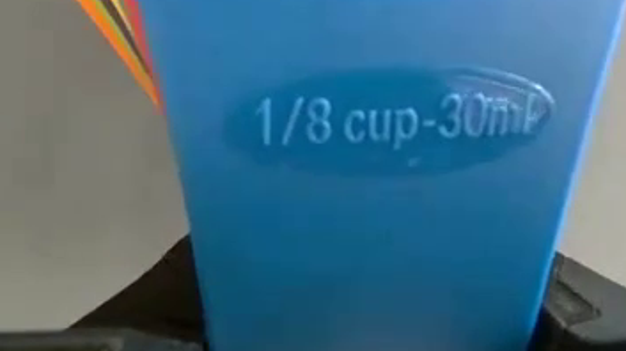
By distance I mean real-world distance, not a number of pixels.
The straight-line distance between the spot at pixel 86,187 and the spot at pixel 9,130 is 1.8 cm.
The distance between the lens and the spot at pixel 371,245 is 6.0 cm.
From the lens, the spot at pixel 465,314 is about 6.5 cm away.
